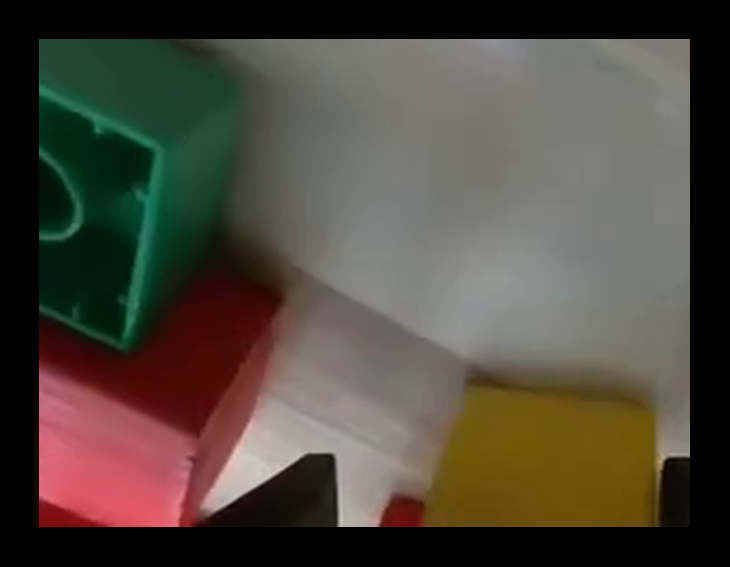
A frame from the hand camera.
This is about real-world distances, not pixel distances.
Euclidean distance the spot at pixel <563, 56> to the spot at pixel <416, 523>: 3 inches.
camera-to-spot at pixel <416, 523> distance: 5 inches.
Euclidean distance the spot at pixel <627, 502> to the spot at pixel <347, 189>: 2 inches.
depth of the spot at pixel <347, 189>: 4 inches.
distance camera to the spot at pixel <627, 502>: 4 inches.
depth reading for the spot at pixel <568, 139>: 4 inches.
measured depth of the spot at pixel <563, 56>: 4 inches.
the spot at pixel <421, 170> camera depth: 4 inches.
